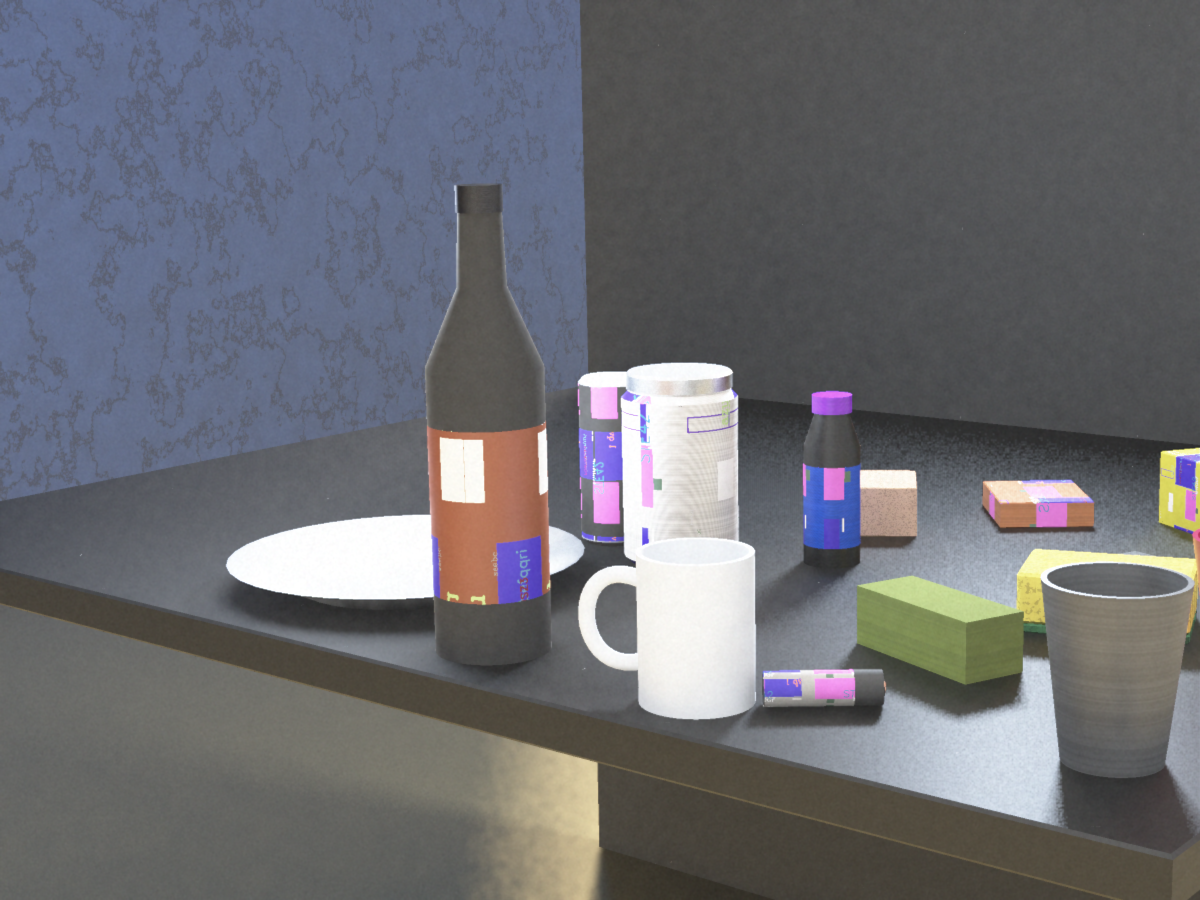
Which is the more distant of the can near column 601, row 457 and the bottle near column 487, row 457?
can
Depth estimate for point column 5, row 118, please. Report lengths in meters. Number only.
3.85
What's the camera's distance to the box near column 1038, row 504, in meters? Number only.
1.57
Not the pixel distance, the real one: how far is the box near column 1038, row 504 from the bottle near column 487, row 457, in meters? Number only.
0.56
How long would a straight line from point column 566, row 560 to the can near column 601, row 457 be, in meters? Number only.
0.13
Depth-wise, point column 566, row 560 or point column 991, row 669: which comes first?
point column 991, row 669
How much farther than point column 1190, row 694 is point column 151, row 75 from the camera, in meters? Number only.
3.09
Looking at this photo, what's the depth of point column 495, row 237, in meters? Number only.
1.20
